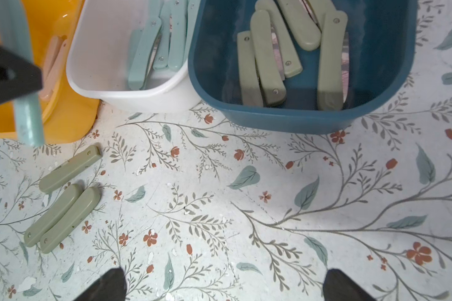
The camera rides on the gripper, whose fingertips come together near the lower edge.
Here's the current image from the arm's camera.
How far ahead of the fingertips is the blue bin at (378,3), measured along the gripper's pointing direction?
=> 182 mm.
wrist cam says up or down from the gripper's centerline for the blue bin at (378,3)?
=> Up.
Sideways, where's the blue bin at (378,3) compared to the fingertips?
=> 146 mm to the right.
